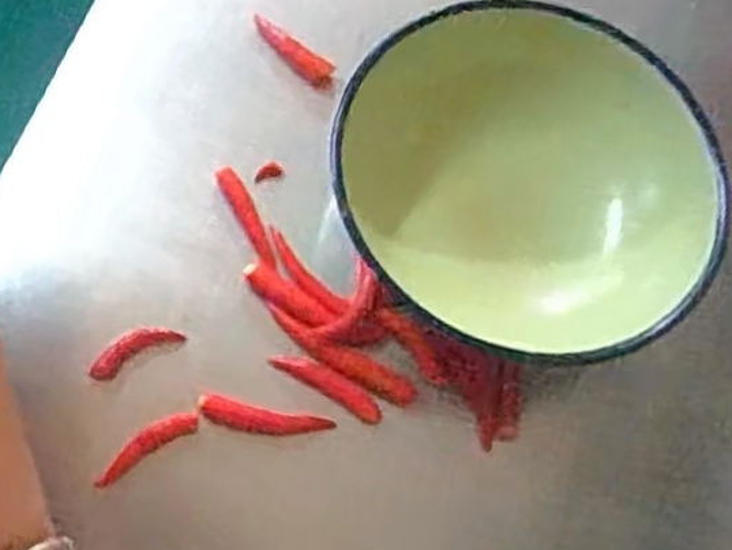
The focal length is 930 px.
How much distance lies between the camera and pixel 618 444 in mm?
482

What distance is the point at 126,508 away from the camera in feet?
1.458

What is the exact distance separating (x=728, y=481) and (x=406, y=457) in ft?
0.508

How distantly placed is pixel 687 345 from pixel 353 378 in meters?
0.171

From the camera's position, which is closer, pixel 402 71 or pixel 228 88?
pixel 402 71

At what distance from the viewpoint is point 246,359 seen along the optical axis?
470 millimetres

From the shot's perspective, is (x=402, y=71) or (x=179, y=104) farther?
(x=179, y=104)

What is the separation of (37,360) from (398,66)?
232 millimetres

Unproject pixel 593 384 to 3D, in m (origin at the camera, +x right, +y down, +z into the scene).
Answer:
(0.111, 0.053, 0.486)

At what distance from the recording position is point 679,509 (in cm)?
48.0

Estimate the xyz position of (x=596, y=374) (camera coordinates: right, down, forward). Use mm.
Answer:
(113, 48, 487)

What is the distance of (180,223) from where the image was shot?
0.489 metres

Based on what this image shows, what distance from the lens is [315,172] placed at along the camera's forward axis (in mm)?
507

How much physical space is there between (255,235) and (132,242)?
0.215 ft

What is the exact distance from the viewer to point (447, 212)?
0.463 metres

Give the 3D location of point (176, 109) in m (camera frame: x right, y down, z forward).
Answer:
(-0.107, -0.093, 0.515)

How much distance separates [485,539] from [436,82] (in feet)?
0.719

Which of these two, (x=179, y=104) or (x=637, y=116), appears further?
(x=179, y=104)

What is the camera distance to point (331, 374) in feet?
1.545

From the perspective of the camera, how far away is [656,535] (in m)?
0.477
